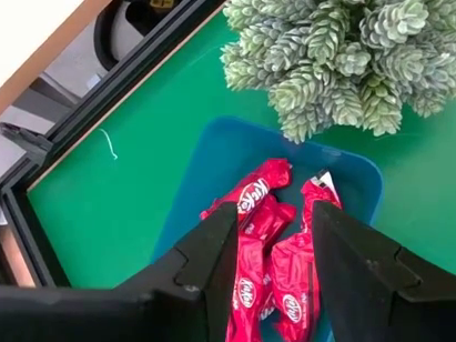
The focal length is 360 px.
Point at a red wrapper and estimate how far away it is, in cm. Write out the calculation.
Location: (271, 177)
Opposite edges: (238, 182), (257, 205)
Apparent size = √((257 − 238)² + (205 − 182)²) = 30 px
Physical size ≈ 2.3 cm
Distance from the camera = focal length × physical size / apparent size = 360 × 2.3 / 30 = 27.6 cm
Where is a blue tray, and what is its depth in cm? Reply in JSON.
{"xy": [236, 146], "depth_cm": 28.6}
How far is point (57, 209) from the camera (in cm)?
36.8
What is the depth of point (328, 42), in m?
0.177
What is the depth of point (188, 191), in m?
0.257
